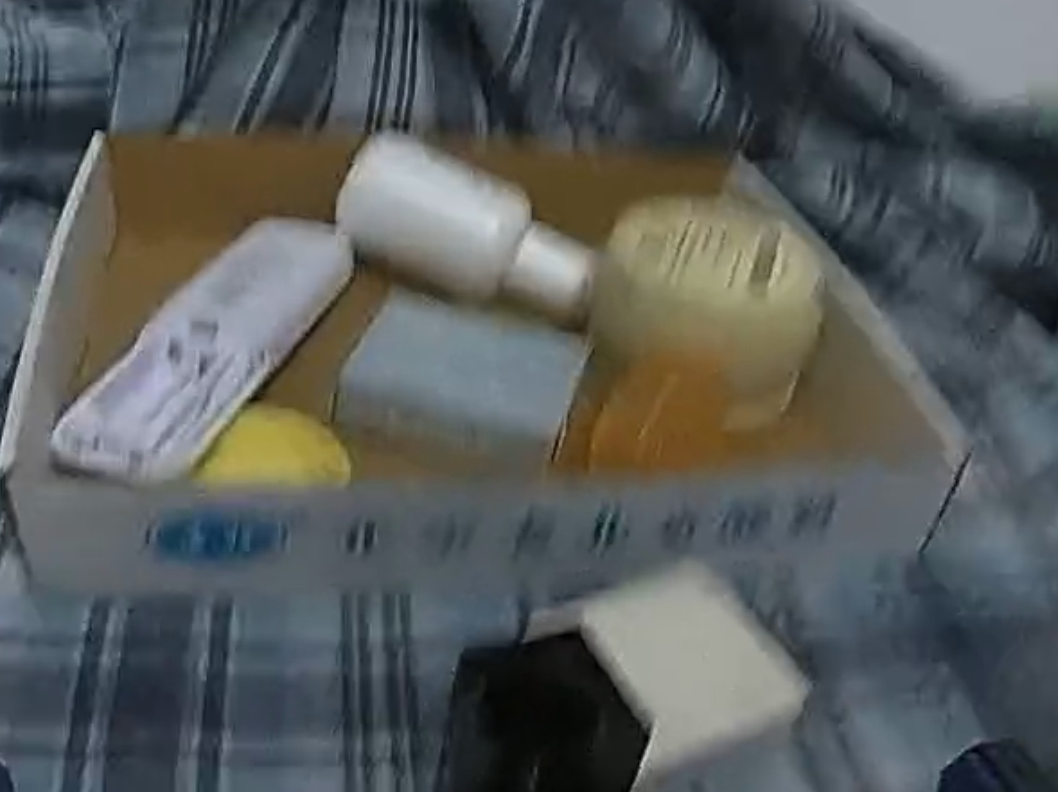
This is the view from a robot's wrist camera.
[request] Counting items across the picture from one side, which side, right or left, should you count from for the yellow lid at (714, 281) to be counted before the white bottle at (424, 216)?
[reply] right
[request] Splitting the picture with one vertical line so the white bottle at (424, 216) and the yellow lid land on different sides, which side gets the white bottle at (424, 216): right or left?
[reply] left
